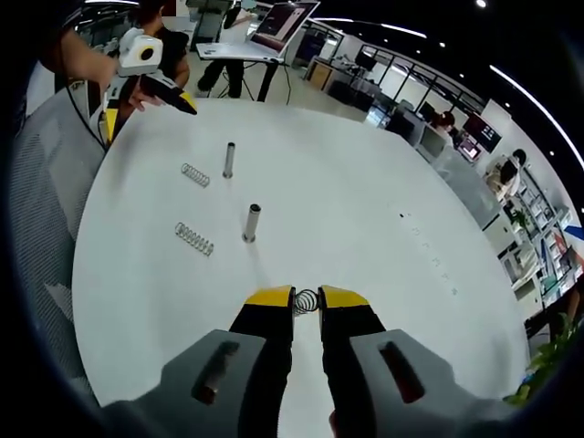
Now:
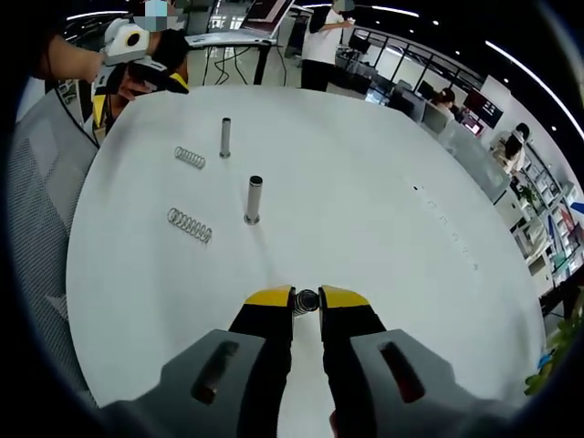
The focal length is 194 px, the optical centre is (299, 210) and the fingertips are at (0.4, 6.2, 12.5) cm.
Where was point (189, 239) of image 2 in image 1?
[192, 252]
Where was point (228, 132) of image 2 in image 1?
[232, 156]
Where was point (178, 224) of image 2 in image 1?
[183, 237]
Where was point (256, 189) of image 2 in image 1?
[255, 215]
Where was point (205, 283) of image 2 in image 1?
[205, 291]
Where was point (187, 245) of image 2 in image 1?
[190, 256]
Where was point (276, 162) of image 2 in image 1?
[275, 186]
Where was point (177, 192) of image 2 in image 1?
[182, 206]
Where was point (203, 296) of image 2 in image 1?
[202, 302]
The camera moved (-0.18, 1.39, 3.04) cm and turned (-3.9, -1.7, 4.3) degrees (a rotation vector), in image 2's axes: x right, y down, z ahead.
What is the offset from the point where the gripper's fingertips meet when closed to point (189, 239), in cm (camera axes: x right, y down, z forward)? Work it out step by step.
Match in image 1: (192, 252)
Lens distortion: large, but it has little effect on this depth
Without the rotation = (192, 252) rotated by (3.9, 1.7, -4.3) degrees = (204, 245)
Parallax in x = 204 - 189 = 15 px
Pixels from centre = 204 - 299 = -95 px
Depth = (focal length * move right - pixels from centre * move ahead) / parallax = (194 * (-0.18) - (-95) * 3.04) / 15 = (-34.92 - (-288.8)) / 15 = 253.88 / 15 = 16.9 cm
Right of the camera: about -11.0 cm
Down from the camera: about 2.9 cm
From the fingertips = (right, down, depth) - fingertips = (-11.0, 2.9, 16.9) - (0.4, 6.2, 12.5) = (-11.4, -3.3, 4.4) cm
Would closing now pinch that exact spot? no
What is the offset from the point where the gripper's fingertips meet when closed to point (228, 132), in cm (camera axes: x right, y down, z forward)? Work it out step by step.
Match in image 1: (232, 156)
Lens distortion: too large to triangulate
Estimated depth: about 23.5 cm
Right of the camera: about -9.7 cm
Down from the camera: about -10.6 cm
From the fingertips = (right, down, depth) - fingertips = (-9.7, -10.6, 23.5) - (0.4, 6.2, 12.5) = (-10.1, -16.8, 11.0) cm
Would closing now pinch that exact spot? no
